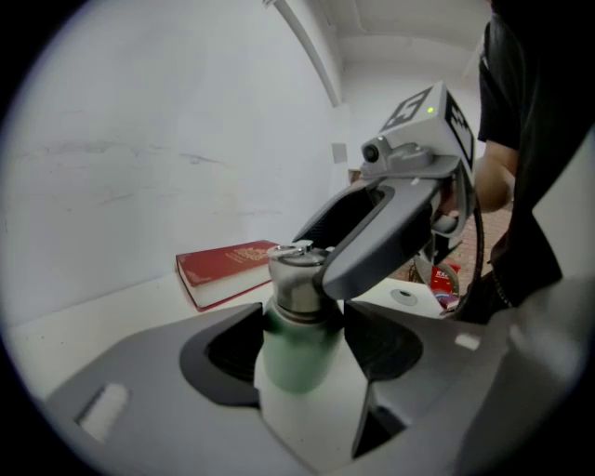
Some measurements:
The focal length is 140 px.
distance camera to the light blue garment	no light blue garment in this image
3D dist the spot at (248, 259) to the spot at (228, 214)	19.6cm
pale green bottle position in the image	(295, 351)
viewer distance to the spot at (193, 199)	30.6cm
